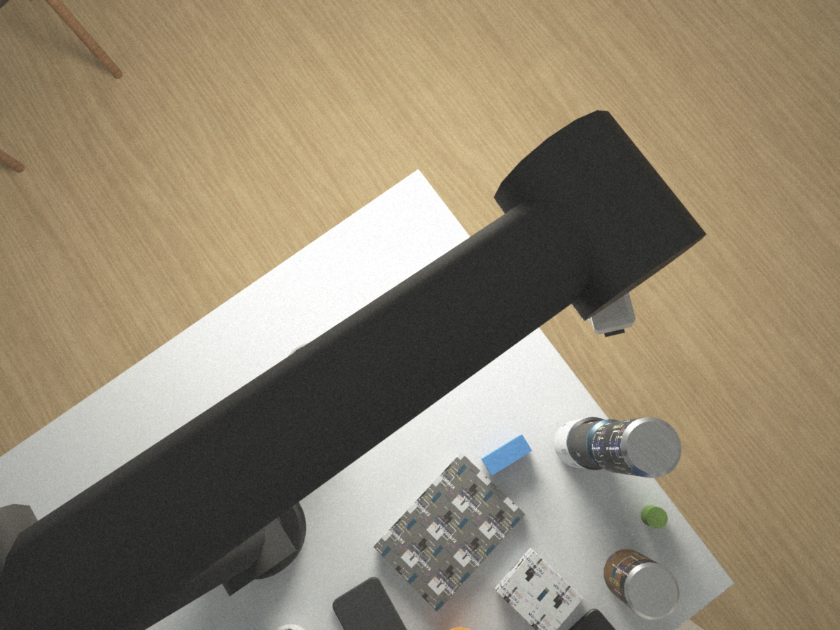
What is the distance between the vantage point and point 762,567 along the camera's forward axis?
1.68m

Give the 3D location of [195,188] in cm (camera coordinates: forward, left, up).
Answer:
(191.8, 61.9, 34.8)

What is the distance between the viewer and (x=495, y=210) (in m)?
1.88

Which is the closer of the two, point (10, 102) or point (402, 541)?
point (402, 541)

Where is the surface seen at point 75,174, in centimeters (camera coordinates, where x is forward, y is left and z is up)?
(193.9, 96.1, 39.1)

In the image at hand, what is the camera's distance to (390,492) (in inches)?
39.01

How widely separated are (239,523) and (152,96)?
188.5 cm

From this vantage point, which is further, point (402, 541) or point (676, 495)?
point (676, 495)

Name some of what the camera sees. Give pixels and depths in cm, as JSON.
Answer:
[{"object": "box", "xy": [538, 593], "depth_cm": 93.2}, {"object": "book", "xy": [449, 531], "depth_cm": 96.0}]

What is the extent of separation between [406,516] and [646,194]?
0.66 m

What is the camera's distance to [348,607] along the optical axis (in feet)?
3.14

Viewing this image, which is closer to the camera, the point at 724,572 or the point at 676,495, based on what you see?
the point at 724,572

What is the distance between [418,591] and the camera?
3.105ft

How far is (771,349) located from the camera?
5.839 feet

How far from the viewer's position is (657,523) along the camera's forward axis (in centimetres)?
94.3

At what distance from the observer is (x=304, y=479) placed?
1.253 feet

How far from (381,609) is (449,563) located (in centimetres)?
11.2

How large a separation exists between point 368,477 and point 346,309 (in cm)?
24.8
